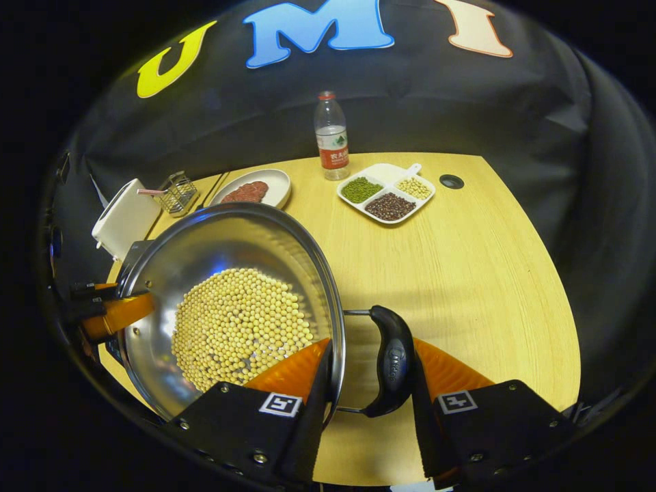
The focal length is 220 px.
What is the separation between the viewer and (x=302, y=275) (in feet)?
0.612

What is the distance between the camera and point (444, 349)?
0.649 ft

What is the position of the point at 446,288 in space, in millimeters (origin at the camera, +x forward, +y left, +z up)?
(248, -153, -64)

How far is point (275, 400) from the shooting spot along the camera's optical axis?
0.062 m

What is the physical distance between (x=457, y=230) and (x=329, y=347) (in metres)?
0.296

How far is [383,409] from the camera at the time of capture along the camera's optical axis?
83 millimetres

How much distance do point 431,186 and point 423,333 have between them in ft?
0.978

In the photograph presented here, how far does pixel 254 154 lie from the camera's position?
551mm

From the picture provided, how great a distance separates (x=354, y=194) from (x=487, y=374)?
38.7 cm

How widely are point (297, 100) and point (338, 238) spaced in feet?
1.277

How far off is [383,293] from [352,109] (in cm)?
45.2

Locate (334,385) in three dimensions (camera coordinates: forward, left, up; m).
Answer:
(0.095, 0.000, -0.085)

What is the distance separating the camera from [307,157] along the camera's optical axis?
0.554 metres

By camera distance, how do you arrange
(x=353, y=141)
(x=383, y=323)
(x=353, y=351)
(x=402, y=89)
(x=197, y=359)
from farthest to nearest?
1. (x=353, y=141)
2. (x=402, y=89)
3. (x=353, y=351)
4. (x=197, y=359)
5. (x=383, y=323)

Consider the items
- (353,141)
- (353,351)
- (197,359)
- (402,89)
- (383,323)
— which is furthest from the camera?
(353,141)

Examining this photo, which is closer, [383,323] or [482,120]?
[383,323]

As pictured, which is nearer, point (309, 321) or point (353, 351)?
point (309, 321)

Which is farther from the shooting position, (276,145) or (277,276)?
(276,145)

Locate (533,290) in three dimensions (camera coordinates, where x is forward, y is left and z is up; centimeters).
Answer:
(20.3, -29.1, -7.2)

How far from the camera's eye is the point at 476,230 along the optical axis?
0.974 feet

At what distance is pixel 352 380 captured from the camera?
0.201 meters

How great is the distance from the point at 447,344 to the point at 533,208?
23.81 inches

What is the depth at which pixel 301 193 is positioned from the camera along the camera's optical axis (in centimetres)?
44.5
